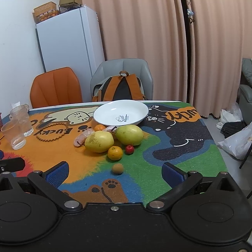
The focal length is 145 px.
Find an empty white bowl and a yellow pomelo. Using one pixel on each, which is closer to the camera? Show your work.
Empty white bowl: pixel (121, 115), depth ≈ 57.3 cm
Yellow pomelo: pixel (98, 141), depth ≈ 38.1 cm
Depths: 38.1 < 57.3
Answer: yellow pomelo
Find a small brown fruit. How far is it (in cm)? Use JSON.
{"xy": [117, 168], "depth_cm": 33.5}
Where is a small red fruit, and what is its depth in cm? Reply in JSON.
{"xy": [129, 149], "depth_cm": 38.6}
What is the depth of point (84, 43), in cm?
109.4
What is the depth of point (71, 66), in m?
1.216
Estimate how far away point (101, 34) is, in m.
1.408
